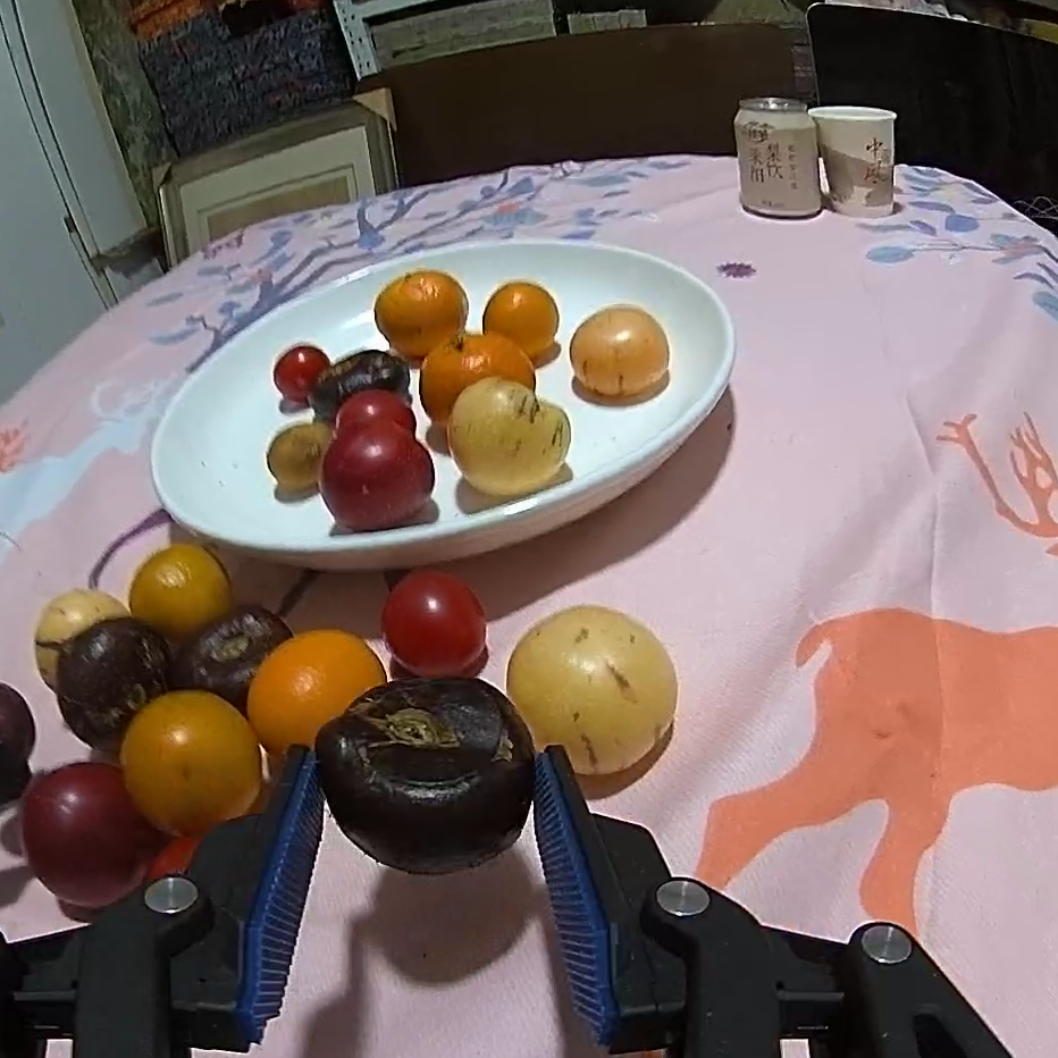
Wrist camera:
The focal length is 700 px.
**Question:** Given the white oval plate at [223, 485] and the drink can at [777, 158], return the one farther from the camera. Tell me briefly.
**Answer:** The farther one is the drink can.

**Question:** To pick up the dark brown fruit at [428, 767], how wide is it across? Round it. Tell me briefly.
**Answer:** I'd put it at 4 centimeters.

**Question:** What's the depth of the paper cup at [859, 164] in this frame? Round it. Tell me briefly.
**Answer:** It's 38 centimeters away.

